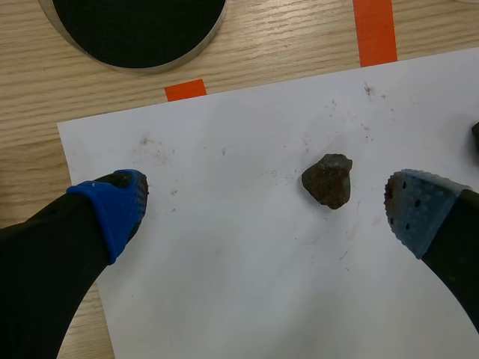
Query: Can you estimate how wide the dark rock actually is (metres)?
Result: 0.027
Query: what depth is the dark rock at
(Unit: metres)
Result: 0.143
